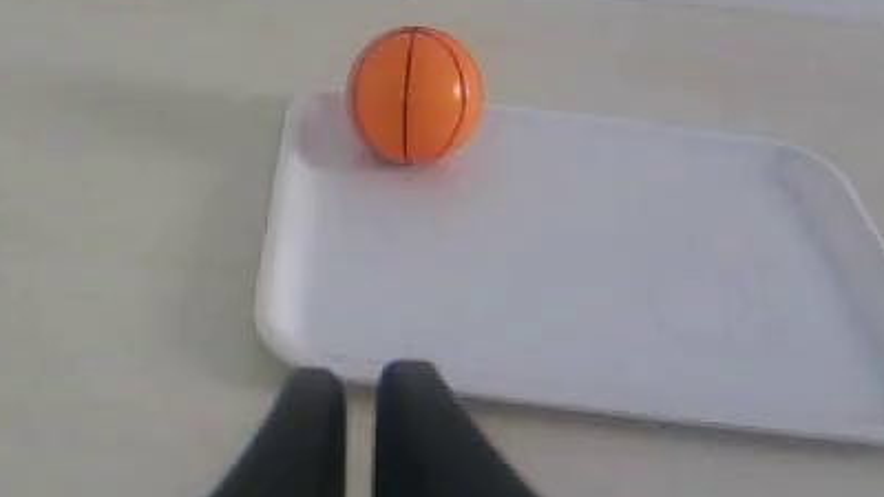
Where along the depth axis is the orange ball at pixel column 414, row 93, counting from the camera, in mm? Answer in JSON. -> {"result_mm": 453}
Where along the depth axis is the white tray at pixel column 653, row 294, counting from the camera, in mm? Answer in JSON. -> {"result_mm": 435}
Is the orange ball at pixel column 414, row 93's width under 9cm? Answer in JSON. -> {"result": true}
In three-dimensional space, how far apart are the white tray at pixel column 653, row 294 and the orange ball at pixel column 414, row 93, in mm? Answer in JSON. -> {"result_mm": 127}
